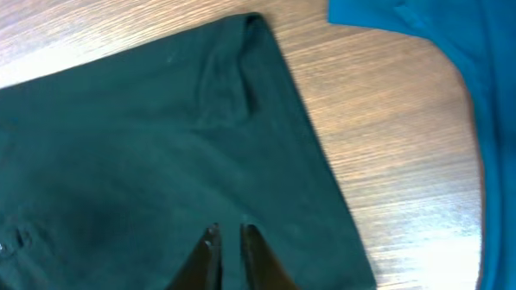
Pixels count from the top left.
Left or right of the claw is the bright blue garment at (457,12)?
[A] left [B] right
[B]
In the wrist camera's image, what's the vertical gap between the bright blue garment at (457,12) and the gripper's pointing direction?
[A] down: 2.6 inches [B] up: 2.6 inches
[B]
What distance along the pointing axis separates the jaws from the bright blue garment at (457,12)?
[A] 7.8 inches [B] 13.3 inches
[A]
